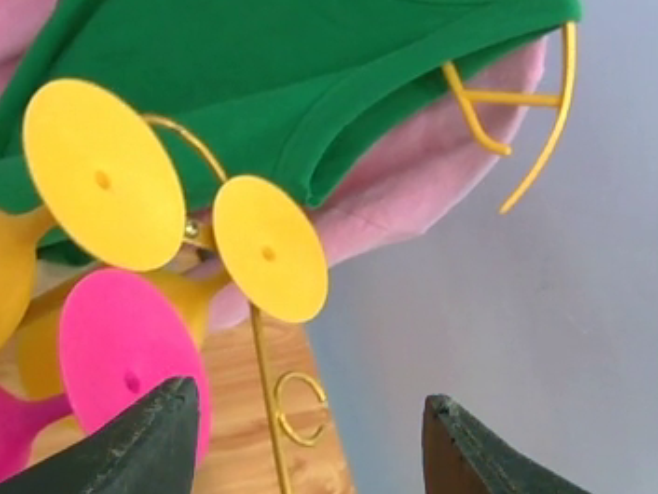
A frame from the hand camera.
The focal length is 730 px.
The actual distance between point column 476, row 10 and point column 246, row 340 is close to 53 centimetres.
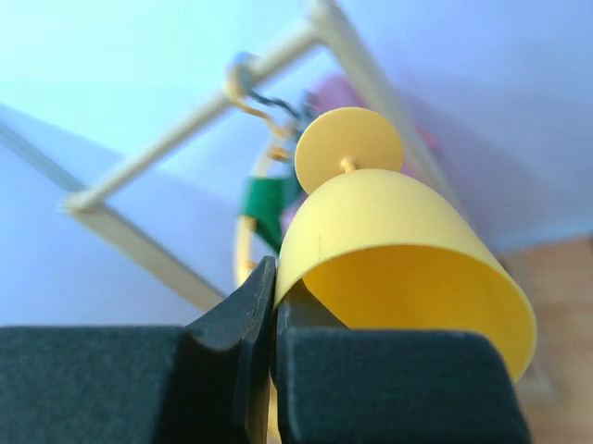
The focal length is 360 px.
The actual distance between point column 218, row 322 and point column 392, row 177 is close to 9 centimetres.
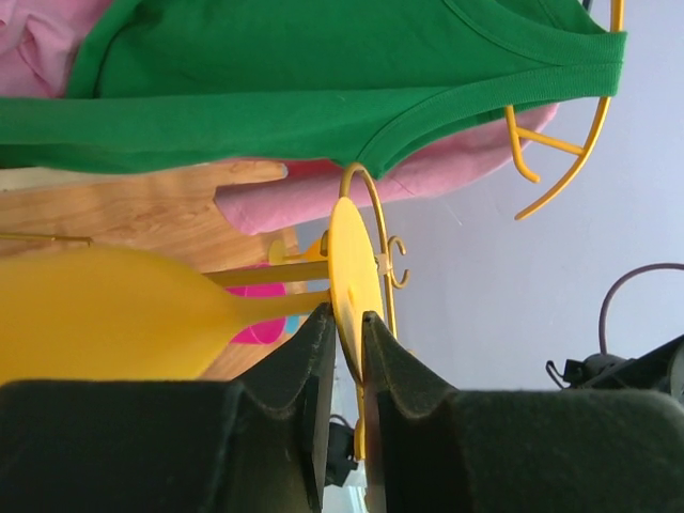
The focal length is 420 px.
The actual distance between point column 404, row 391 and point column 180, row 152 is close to 32 centimetres.
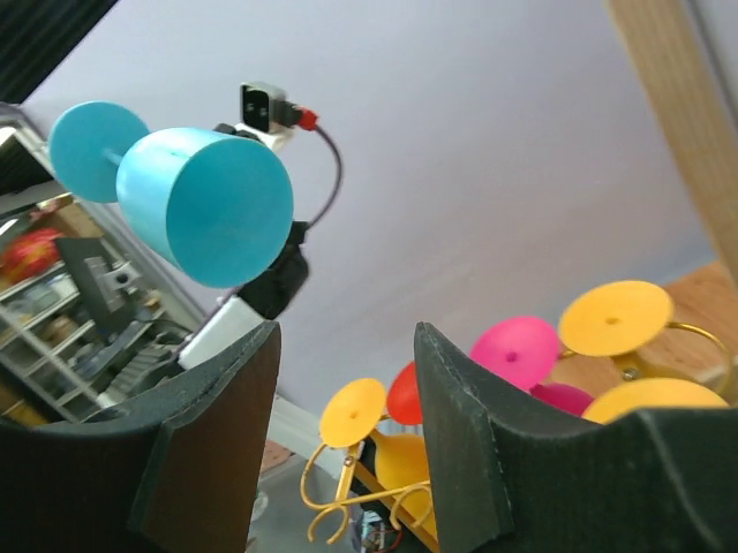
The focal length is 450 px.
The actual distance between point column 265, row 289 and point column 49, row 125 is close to 64 centimetres.
